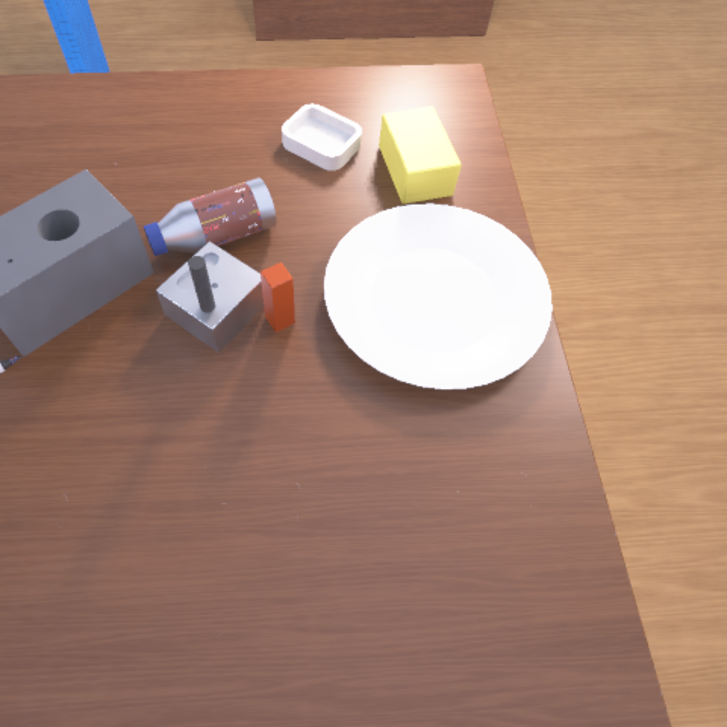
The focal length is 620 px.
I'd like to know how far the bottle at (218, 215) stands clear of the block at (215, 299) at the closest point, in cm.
approximately 1.2 centimetres
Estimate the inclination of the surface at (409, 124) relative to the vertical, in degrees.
approximately 90 deg
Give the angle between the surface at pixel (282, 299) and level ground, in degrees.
approximately 90 deg
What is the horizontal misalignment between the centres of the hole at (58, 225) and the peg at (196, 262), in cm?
approximately 13.9 centimetres
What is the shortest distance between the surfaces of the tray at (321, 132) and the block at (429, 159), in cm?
approximately 2.0 centimetres
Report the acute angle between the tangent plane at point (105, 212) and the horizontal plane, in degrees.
approximately 0 deg
